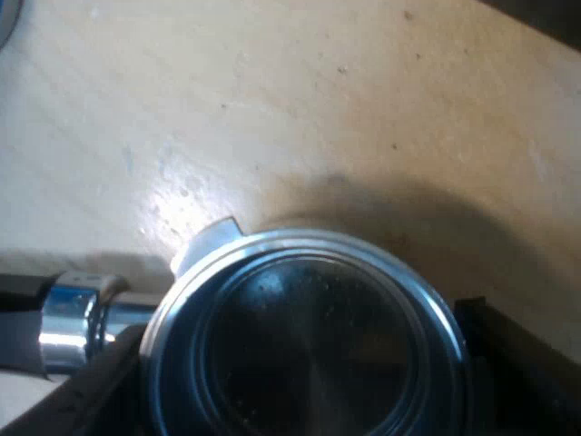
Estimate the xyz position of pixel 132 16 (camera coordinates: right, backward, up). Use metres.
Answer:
(-0.038, -0.129, 0.049)

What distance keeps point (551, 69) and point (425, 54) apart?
0.026 meters

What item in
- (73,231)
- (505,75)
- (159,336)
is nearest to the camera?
(159,336)

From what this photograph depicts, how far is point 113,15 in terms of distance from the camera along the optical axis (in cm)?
13.0

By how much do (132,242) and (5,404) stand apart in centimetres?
6.2

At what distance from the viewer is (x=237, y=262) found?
0.098 meters

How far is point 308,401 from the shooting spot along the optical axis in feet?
0.359

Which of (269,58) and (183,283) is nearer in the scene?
(183,283)

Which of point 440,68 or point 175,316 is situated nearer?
point 175,316

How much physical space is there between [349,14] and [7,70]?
84mm

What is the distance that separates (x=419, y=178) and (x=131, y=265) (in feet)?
0.244

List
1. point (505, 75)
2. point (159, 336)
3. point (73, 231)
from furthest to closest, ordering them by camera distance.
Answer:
point (73, 231) > point (505, 75) > point (159, 336)

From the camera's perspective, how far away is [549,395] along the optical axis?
7.9 cm

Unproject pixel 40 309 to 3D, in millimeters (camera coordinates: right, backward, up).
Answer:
(-57, -124, -18)

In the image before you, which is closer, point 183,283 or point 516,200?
point 183,283

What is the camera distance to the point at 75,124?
0.136 meters

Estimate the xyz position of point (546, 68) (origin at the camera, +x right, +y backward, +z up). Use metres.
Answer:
(0.052, -0.117, 0.033)

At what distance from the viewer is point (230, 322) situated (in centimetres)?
10.5

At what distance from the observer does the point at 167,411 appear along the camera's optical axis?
0.098 metres

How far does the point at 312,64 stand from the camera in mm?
124

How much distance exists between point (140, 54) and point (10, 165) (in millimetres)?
45

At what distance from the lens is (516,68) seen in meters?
0.118
